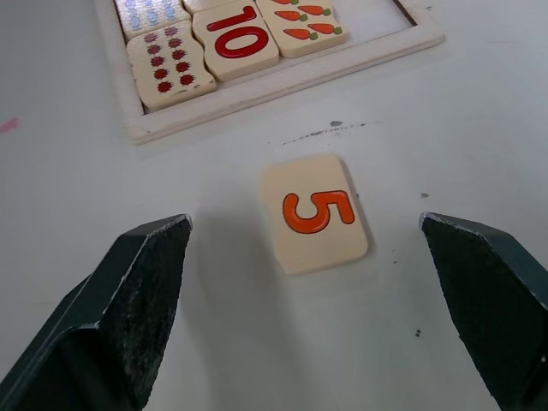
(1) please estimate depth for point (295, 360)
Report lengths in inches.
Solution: 3.5 inches
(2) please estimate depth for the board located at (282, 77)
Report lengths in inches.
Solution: 4.9 inches
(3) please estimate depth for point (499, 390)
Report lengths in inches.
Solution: 2.6 inches
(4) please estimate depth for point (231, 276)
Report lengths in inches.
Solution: 3.9 inches
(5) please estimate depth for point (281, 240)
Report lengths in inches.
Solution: 4.0 inches
